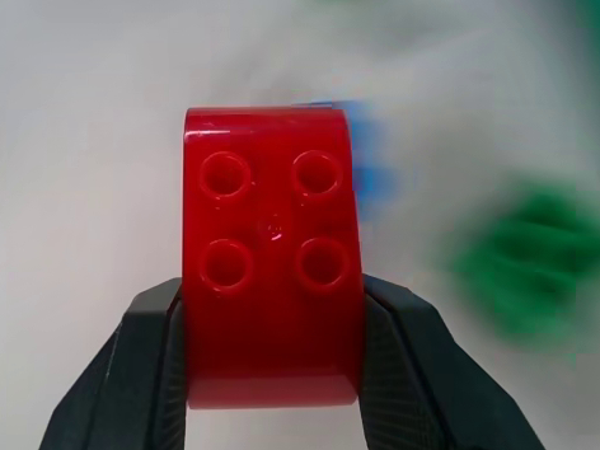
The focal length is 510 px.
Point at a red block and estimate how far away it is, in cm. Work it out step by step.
Pixel: (275, 280)
Endpoints: (182, 259), (360, 255)
Apparent span = sqrt((360 - 182)^2 + (259 - 255)^2) = 178 px
Physical span: about 3.0 cm
Distance = focal length * physical span / apparent span = 510 * 3.0 / 178 = 8.6 cm
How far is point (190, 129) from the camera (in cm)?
9.4
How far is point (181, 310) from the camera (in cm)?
8.2
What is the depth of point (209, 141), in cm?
9.2
